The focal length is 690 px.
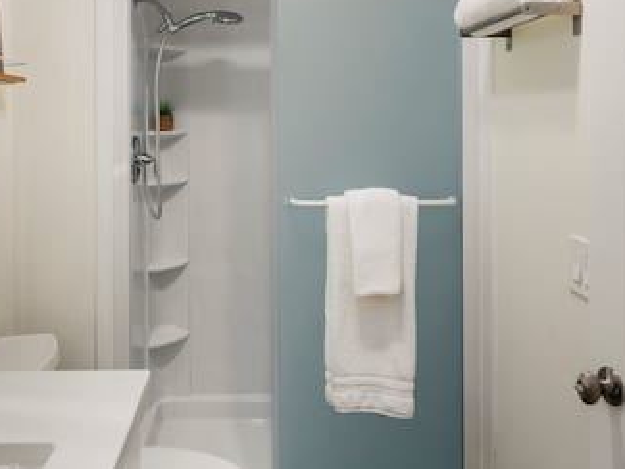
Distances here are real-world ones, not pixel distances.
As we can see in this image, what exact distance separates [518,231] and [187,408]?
182cm

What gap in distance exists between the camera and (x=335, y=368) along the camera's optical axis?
2188mm

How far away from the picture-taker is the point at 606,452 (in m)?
1.21

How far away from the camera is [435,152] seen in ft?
7.29

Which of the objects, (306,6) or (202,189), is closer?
(306,6)

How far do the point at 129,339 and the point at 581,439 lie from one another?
1.38m

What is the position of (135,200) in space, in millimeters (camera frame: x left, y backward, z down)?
(683, -2588, -130)

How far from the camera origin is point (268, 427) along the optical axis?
306 centimetres

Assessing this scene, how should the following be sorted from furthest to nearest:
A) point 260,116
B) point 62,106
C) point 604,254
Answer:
point 260,116 → point 62,106 → point 604,254

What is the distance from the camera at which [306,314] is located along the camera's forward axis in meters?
2.28

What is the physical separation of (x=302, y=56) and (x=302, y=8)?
15cm

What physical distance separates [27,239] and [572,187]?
1565 mm

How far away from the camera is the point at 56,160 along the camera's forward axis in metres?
2.08

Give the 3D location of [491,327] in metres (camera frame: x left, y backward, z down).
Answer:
(-0.55, -2.24, 0.29)

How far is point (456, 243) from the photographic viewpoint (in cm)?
226

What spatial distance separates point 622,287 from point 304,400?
134cm

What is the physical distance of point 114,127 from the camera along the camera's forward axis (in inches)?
82.7

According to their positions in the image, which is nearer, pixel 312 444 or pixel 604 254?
pixel 604 254

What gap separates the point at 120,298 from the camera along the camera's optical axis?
85.6 inches

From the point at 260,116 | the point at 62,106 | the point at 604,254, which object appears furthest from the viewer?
the point at 260,116

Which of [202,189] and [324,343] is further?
[202,189]

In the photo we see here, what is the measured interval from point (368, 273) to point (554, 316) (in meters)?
0.58

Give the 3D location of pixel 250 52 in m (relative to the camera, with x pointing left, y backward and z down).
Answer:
(0.28, -3.01, -0.82)
